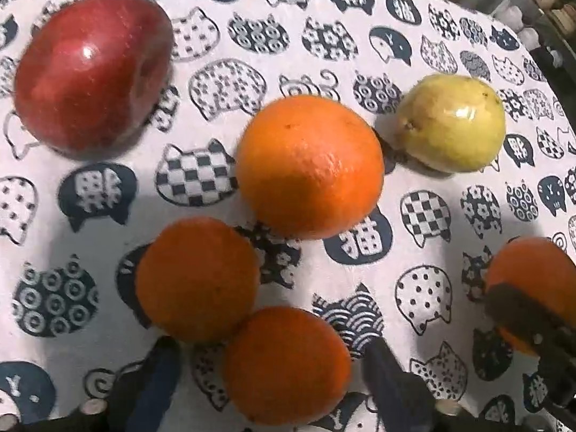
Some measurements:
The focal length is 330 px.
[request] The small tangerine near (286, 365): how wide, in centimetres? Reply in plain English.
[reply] The small tangerine near (286, 365) has a width of 4.6 centimetres.
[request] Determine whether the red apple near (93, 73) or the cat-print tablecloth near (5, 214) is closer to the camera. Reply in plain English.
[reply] Looking at the red apple near (93, 73) and the cat-print tablecloth near (5, 214), what sits nearer the lens is the red apple.
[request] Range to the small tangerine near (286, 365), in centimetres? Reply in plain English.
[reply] The small tangerine near (286, 365) sits 9.9 centimetres from the camera.
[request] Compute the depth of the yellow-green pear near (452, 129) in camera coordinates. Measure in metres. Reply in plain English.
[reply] The camera sees the yellow-green pear near (452, 129) at a depth of 0.136 metres.
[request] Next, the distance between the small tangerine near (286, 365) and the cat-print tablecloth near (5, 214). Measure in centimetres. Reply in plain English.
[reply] Measured point to point, the small tangerine near (286, 365) and the cat-print tablecloth near (5, 214) are 13.9 centimetres apart.
